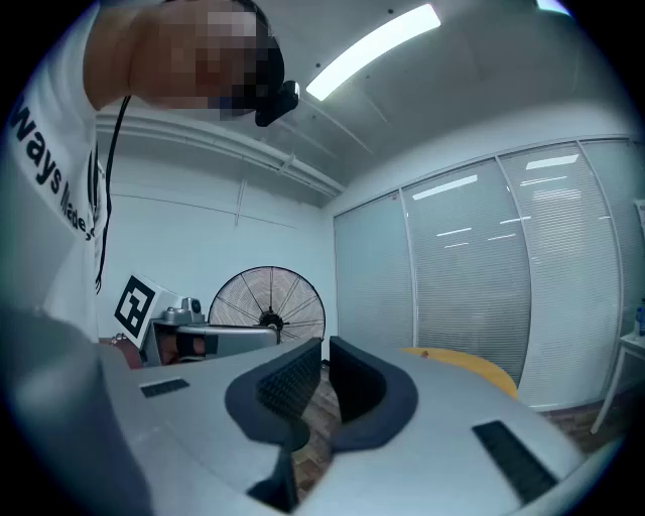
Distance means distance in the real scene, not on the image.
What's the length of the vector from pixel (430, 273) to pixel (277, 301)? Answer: ~145 centimeters
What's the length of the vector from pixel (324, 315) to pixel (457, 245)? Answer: ~139 centimeters
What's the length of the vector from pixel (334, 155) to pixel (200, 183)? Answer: ~200 centimeters
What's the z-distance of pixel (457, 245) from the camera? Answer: ~119 centimeters
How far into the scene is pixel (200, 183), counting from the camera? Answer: ~145 centimeters
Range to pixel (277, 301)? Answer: ~101 centimeters
